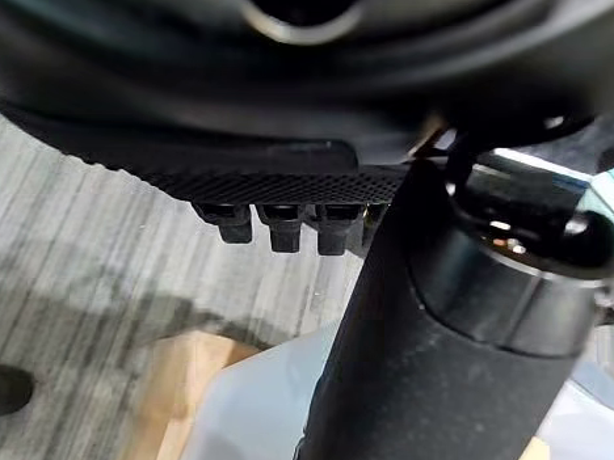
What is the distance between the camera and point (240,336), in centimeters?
63.1 centimeters, roughly.

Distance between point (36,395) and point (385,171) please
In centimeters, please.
Straight line: 57.2 centimeters.

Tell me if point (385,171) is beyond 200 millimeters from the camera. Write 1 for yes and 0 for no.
0

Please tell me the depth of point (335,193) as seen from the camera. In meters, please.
About 0.084 meters.

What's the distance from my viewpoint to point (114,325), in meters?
It's 0.540 meters away.

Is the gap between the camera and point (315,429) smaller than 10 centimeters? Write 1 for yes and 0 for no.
1

